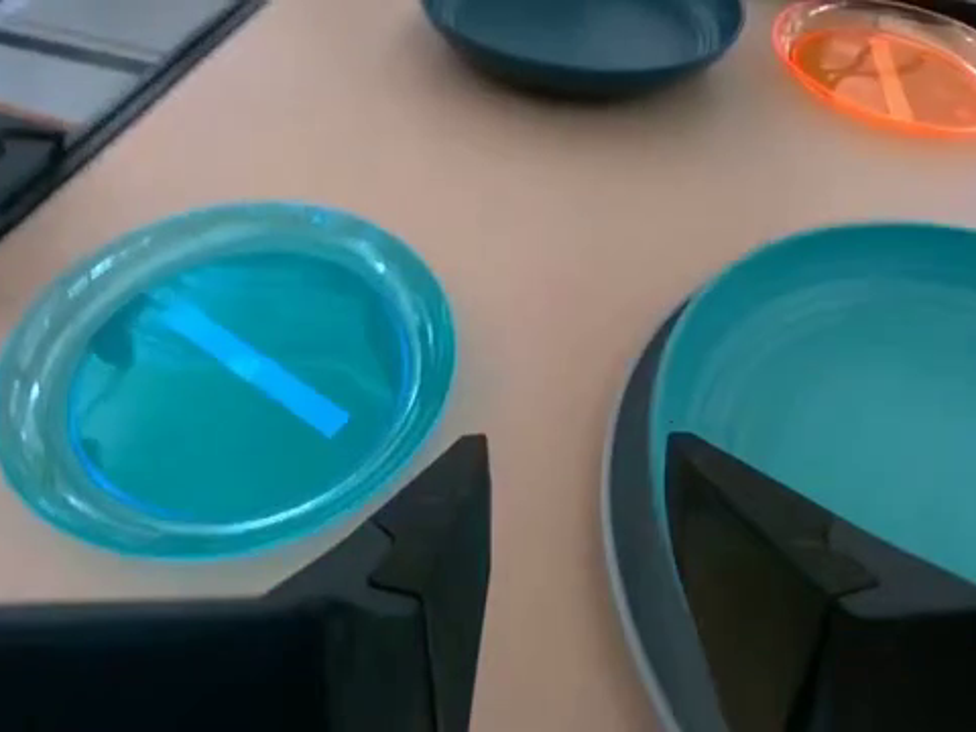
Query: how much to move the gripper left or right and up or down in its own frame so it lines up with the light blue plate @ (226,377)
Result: 0.12 meters left, 0.03 meters down
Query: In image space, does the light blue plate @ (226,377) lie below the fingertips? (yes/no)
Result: no
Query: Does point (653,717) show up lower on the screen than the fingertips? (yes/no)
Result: yes
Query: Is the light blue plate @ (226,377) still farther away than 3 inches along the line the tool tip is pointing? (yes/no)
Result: yes
